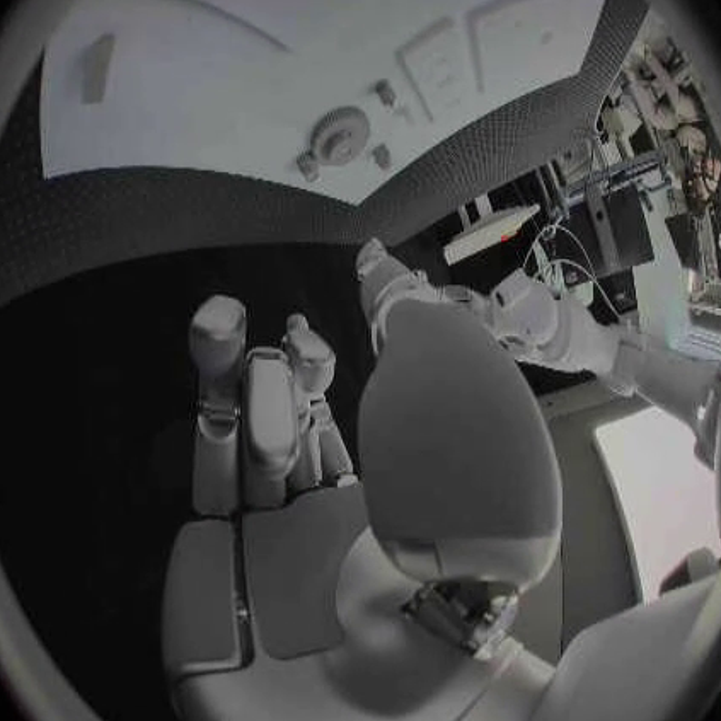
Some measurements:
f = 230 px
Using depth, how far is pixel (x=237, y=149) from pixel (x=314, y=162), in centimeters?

8.0 cm

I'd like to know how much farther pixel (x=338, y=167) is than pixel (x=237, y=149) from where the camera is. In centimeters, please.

9.4 cm

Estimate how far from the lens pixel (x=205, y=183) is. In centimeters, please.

15.8 cm

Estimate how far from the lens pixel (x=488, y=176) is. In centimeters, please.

43.1 cm

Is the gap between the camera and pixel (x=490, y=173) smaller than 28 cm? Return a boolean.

false

